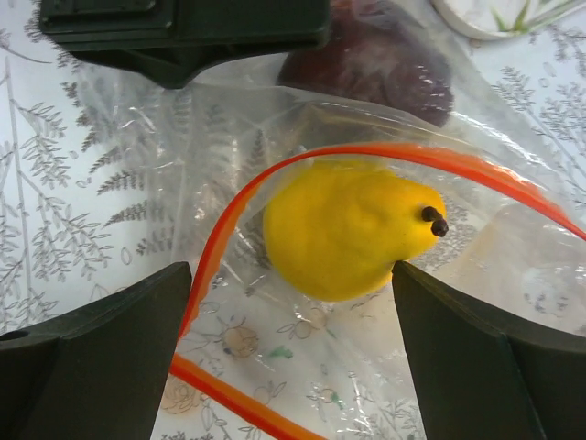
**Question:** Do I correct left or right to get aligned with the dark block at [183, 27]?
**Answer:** Left

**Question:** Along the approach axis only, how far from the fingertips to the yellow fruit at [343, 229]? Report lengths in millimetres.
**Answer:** Roughly 21 mm

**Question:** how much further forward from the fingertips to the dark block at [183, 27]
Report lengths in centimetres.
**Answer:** Roughly 4.5 cm

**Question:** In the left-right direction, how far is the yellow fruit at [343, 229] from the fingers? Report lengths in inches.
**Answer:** Right 0.9 in

